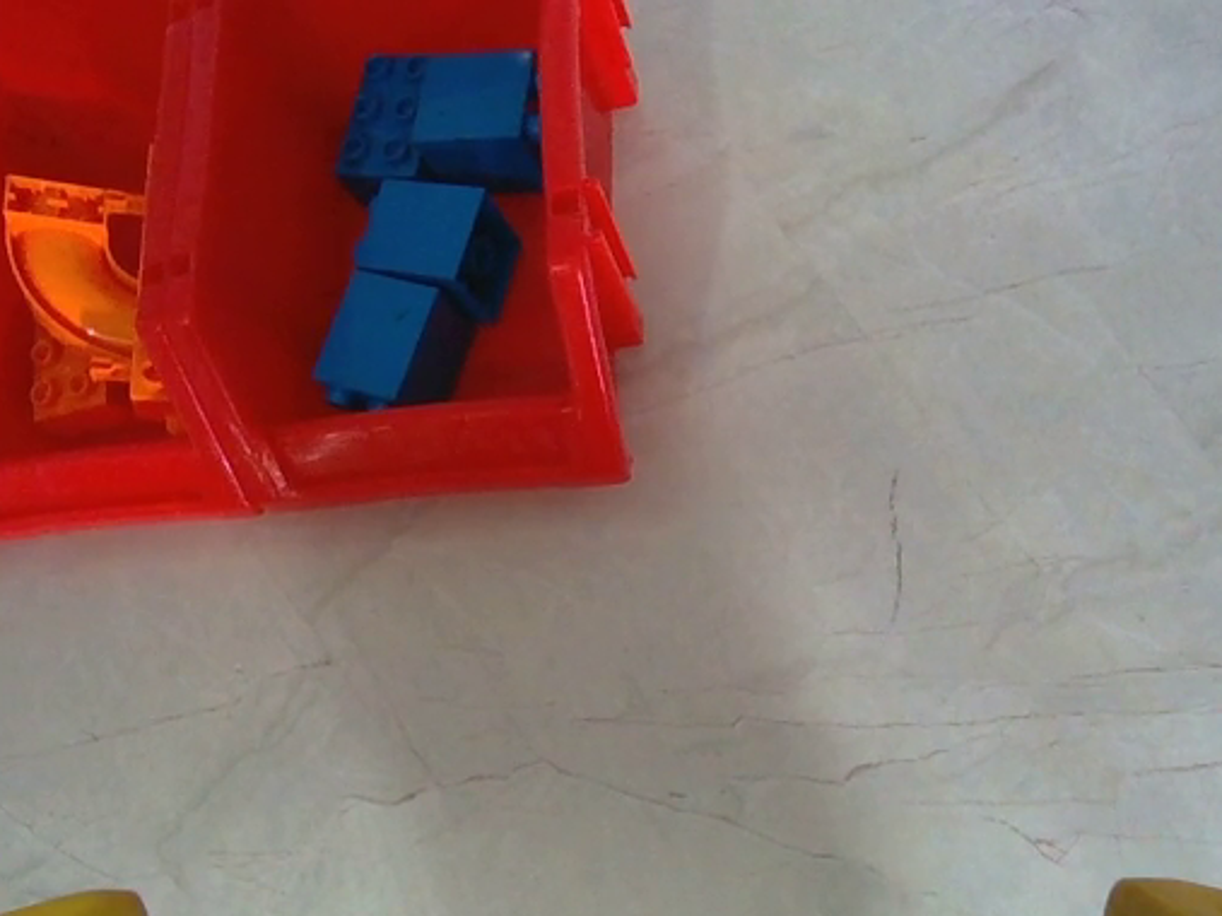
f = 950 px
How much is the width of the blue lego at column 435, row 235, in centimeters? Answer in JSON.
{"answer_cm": 3.4}
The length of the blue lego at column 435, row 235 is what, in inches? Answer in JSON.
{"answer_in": 1.9}
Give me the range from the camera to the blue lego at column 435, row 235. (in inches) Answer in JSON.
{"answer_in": 11.6}
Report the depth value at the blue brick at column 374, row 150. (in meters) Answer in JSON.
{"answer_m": 0.319}
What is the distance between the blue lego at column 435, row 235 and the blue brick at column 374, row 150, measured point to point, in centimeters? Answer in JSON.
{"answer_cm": 5.0}
